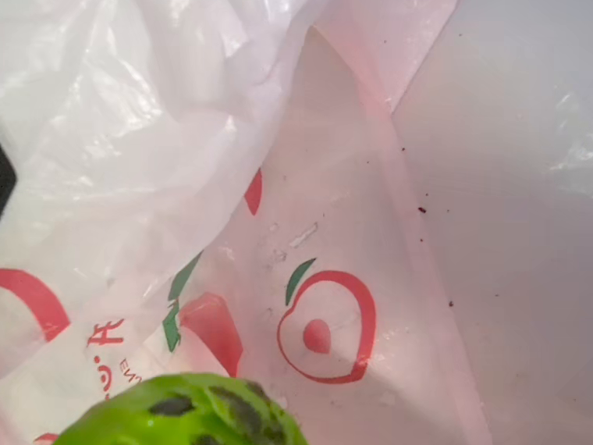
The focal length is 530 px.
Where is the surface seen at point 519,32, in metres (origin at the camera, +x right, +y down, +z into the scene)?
(0.096, -0.078, 0.281)

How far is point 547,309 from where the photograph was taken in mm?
239

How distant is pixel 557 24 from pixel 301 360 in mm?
181

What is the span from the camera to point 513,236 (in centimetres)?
25.1

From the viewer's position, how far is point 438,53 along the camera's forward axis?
0.29 meters

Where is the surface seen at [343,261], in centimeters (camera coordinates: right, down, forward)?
(2.0, 1.9, 26.4)

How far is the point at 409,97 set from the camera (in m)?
0.28

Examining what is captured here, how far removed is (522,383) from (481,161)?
9.3cm

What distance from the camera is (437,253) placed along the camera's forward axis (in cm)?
25.6

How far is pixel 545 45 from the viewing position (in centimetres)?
27.6

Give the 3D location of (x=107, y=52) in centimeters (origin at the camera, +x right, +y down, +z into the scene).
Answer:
(-4.4, -3.6, 12.0)

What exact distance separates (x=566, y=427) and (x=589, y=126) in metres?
0.12

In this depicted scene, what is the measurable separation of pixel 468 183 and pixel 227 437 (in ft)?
0.68

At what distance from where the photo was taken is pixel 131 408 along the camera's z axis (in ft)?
0.27

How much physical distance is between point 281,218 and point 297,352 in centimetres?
6.6

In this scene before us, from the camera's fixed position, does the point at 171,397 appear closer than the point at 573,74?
Yes

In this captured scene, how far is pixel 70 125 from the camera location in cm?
12.1

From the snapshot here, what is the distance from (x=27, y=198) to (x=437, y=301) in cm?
18.5

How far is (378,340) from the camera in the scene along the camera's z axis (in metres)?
0.25
